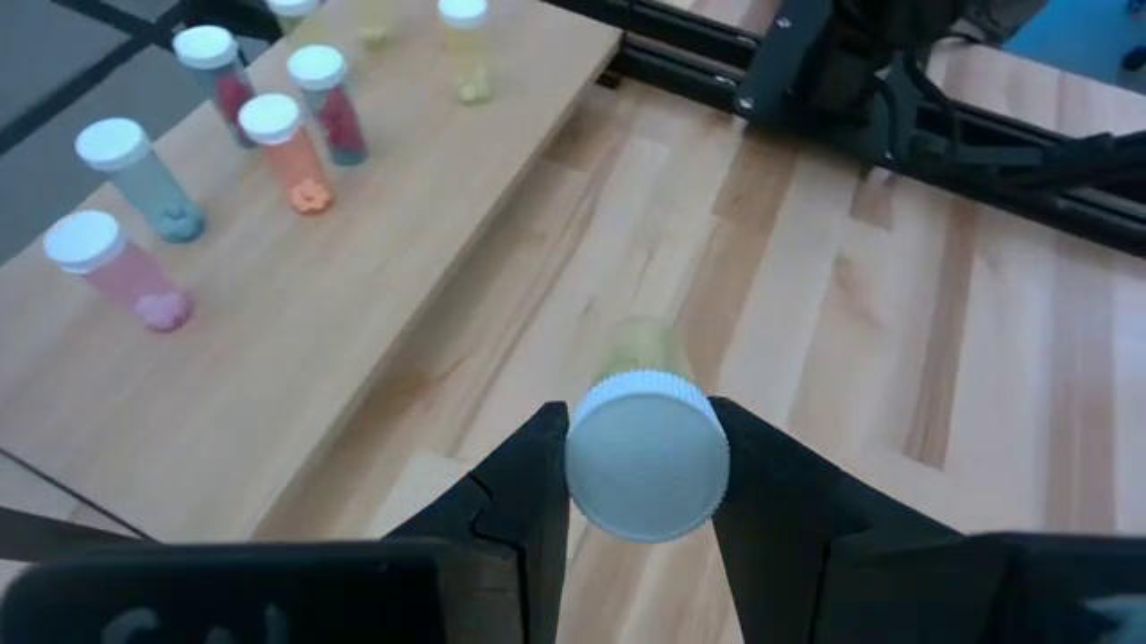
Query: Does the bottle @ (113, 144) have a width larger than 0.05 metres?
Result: no
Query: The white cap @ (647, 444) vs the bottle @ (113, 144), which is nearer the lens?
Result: the white cap
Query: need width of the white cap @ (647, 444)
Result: about 0.025 metres
